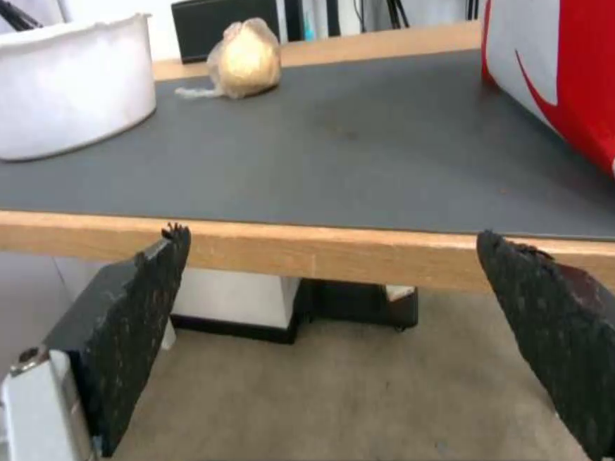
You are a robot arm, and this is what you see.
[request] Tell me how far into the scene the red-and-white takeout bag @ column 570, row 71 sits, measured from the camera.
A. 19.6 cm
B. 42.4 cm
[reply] A. 19.6 cm
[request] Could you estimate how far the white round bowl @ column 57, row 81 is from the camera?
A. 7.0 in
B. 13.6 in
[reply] B. 13.6 in
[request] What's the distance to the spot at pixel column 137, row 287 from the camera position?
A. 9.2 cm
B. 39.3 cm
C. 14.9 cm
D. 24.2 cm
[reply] A. 9.2 cm
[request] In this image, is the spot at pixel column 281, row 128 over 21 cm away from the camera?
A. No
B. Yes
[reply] B. Yes
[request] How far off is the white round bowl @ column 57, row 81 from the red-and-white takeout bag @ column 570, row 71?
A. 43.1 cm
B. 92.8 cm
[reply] A. 43.1 cm
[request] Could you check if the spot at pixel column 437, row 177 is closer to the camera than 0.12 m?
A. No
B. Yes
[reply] A. No
